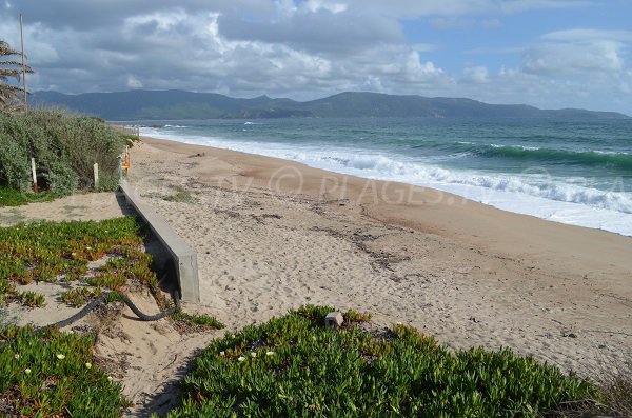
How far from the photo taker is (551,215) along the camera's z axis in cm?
1362

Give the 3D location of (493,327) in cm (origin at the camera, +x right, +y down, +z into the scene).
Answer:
(201, 135, 598)

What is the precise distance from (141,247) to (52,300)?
202 cm

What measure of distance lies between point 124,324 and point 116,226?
311cm

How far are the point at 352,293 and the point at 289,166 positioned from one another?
1836cm

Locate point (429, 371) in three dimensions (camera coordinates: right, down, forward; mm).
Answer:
(817, 1171, 3814)

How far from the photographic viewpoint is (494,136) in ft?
176

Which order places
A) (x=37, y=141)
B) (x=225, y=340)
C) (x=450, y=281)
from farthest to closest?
1. (x=37, y=141)
2. (x=450, y=281)
3. (x=225, y=340)

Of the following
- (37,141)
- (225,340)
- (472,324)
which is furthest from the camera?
(37,141)

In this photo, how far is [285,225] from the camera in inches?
435

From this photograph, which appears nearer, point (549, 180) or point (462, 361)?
point (462, 361)

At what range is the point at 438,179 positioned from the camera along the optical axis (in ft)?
70.1

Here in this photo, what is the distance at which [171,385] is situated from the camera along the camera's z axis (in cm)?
420

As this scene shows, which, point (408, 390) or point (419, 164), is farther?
point (419, 164)

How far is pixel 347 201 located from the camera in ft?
49.3

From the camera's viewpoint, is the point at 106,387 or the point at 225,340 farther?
the point at 225,340

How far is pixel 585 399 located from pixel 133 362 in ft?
11.6

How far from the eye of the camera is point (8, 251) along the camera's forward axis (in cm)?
642

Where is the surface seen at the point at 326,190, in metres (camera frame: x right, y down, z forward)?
(0.33, -0.62, 17.39)

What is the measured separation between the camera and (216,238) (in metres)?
9.23

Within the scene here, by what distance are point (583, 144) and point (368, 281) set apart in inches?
1507

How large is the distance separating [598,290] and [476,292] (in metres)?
1.87

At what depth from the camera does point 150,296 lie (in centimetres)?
596
